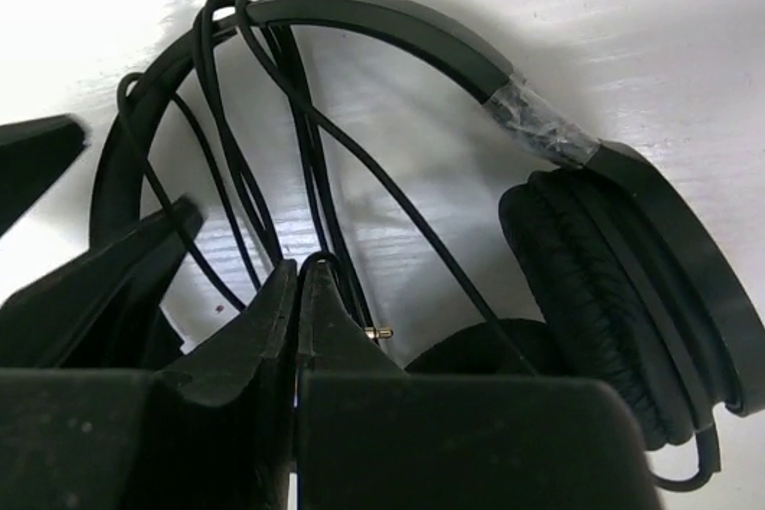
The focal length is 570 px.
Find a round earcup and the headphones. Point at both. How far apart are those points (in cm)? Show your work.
Round earcup: at (589, 303), depth ≈ 12.1 cm
Headphones: at (650, 314), depth ≈ 11.4 cm
Offset across the image ≈ 0.9 cm
Depth offset = 12.1 − 11.4 = 0.7 cm
Straight-line distance = √(offset across the image² + depth offset²) = √(0.9² + 0.7²) = 1.1 cm
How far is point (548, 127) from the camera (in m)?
0.12
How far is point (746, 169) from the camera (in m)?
0.15
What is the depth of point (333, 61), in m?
0.16
